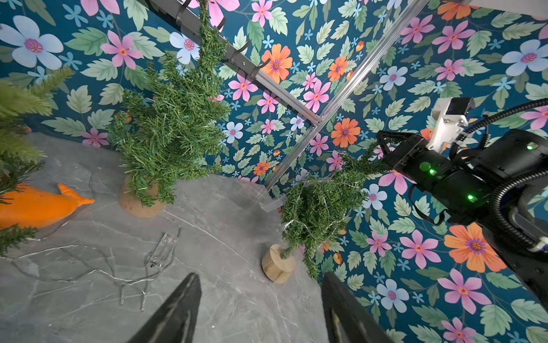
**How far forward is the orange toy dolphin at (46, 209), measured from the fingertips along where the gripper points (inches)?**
8 in.

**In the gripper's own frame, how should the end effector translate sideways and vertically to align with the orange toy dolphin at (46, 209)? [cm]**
Move the gripper 37 cm to the left and 11 cm down.

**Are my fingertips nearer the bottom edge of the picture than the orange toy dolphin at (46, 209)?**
Yes.

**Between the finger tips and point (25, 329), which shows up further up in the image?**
The finger tips are further up in the image.

